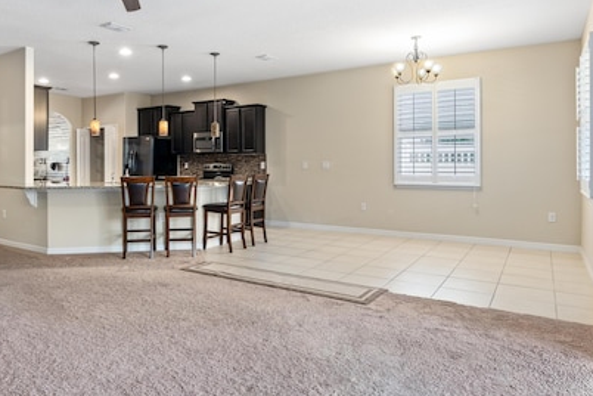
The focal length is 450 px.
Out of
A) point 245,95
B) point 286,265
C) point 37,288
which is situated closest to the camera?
point 37,288

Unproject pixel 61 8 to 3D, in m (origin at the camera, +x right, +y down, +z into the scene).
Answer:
(-2.29, -1.84, 3.99)

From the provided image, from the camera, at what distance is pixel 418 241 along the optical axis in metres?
6.55

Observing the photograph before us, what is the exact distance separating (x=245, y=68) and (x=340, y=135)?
185 cm

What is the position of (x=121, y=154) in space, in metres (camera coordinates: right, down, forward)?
(-3.74, -0.93, 9.16)

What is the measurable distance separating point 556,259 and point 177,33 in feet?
16.6

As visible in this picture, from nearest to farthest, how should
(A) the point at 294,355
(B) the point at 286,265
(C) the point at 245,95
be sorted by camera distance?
1. (A) the point at 294,355
2. (B) the point at 286,265
3. (C) the point at 245,95

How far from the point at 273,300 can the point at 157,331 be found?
103 centimetres

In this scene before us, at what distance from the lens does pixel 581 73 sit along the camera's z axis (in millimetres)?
4739

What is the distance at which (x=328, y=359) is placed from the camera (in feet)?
8.71

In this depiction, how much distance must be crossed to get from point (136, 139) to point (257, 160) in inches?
103

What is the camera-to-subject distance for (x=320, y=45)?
5.66m

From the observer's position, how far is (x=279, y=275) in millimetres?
4484

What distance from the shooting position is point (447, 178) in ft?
21.4

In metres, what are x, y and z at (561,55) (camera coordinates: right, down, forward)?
(3.21, -1.77, 5.82)

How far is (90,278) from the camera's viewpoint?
4206 millimetres

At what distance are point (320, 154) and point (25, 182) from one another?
4.42 meters

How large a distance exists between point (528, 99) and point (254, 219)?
3.87 metres

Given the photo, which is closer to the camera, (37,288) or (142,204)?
(37,288)

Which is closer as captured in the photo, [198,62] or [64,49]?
[64,49]

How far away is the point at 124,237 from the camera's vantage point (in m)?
5.07

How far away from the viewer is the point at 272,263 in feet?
16.5

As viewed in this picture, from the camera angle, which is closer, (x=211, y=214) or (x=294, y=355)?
(x=294, y=355)
